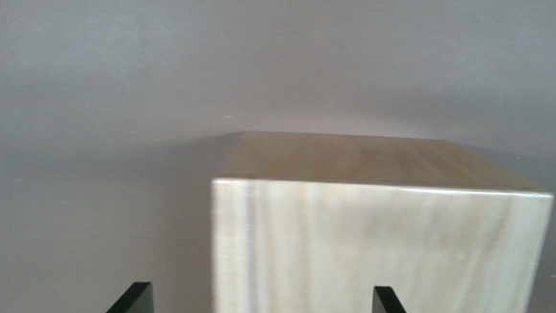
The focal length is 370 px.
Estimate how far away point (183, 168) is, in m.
0.495
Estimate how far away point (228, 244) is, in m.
0.294
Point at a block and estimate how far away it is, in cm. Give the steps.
Position in the image: (325, 217)
Opposite edges: (213, 262), (537, 262)
Span in pixels = 537 - 213 = 324 px
True span ≈ 26.0 cm
Distance = focal length * true span / span in pixels = 370 * 26.0 / 324 = 29.7 cm
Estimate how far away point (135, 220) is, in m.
0.514
